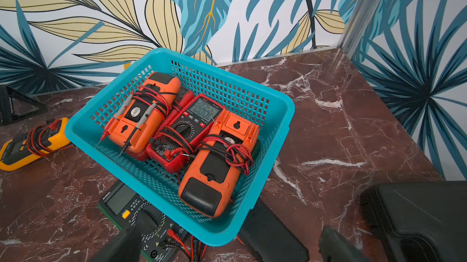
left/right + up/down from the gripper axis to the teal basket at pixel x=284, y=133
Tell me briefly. Move the gripper 4 inches right and 2 inches down.
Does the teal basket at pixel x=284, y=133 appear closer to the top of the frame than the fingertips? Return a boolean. True.
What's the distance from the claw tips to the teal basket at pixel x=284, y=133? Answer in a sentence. The gap from the gripper tips to the teal basket at pixel x=284, y=133 is around 9 inches.
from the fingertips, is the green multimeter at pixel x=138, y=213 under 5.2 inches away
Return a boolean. False
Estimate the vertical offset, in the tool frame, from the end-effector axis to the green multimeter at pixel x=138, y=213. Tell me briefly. It's 7 inches down.
